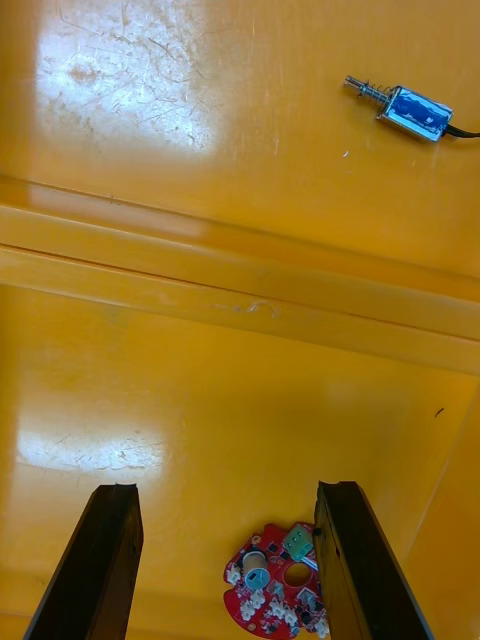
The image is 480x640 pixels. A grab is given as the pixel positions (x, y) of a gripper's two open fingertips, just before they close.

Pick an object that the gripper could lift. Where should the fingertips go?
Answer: [[371, 144], [409, 68]]

